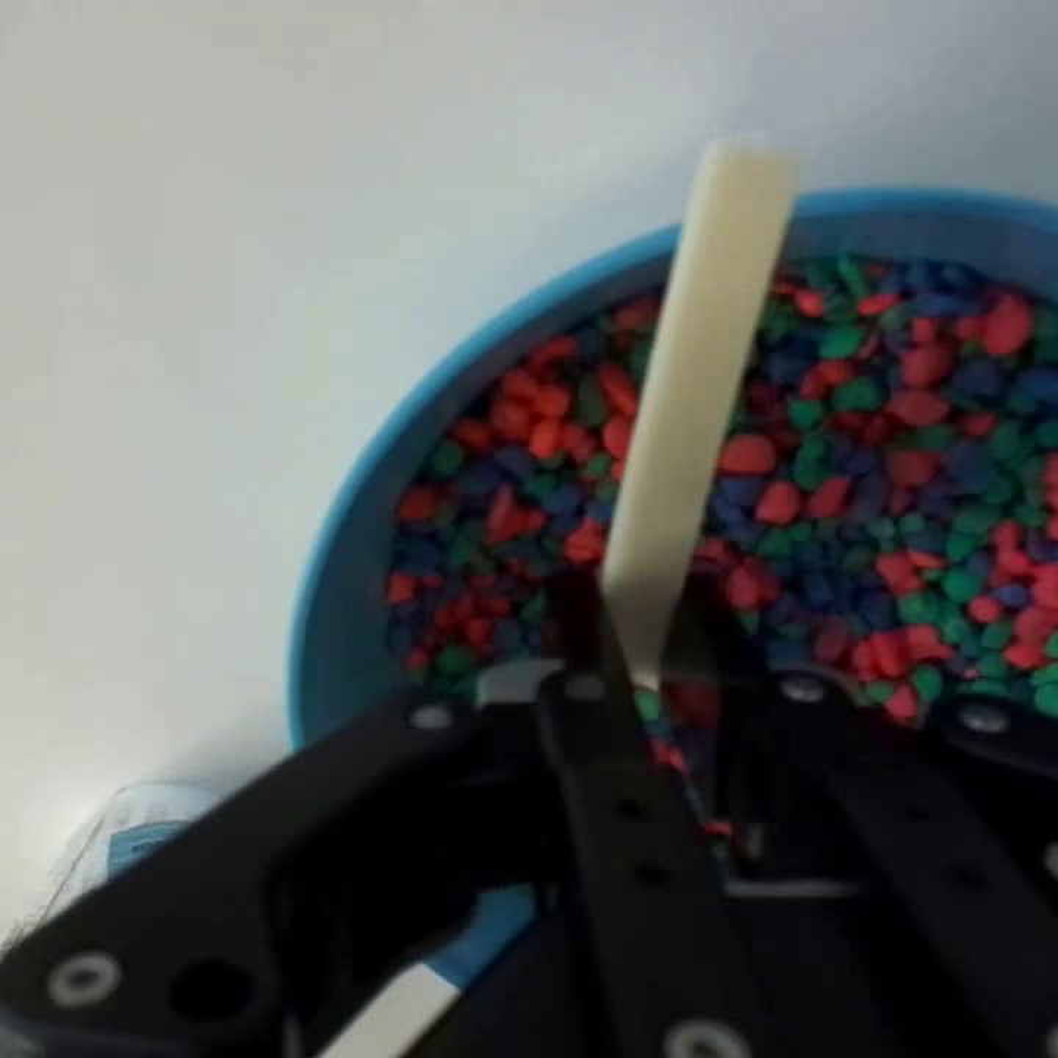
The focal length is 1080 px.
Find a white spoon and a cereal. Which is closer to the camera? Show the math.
White spoon: pixel (701, 376), depth ≈ 14.0 cm
Cereal: pixel (894, 485), depth ≈ 19.1 cm
Compare the depths: 14.0 < 19.1
Closer: white spoon
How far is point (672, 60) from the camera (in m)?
0.19
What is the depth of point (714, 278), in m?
0.13
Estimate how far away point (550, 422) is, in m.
0.18
